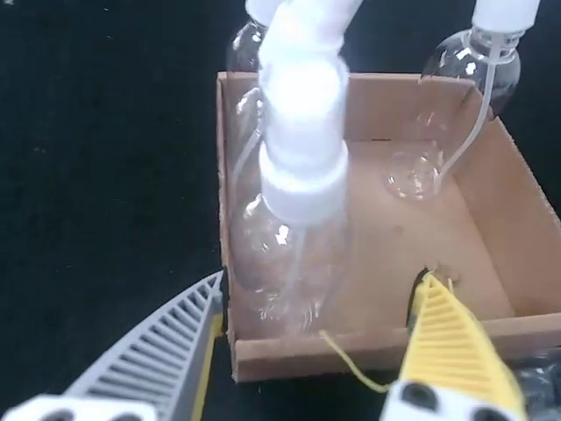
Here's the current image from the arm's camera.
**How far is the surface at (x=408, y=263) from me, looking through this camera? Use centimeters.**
23.7cm

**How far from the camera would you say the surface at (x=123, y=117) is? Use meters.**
0.284m

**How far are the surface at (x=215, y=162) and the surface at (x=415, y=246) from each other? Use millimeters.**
140mm

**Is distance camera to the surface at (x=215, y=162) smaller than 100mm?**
no

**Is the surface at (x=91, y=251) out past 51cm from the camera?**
no

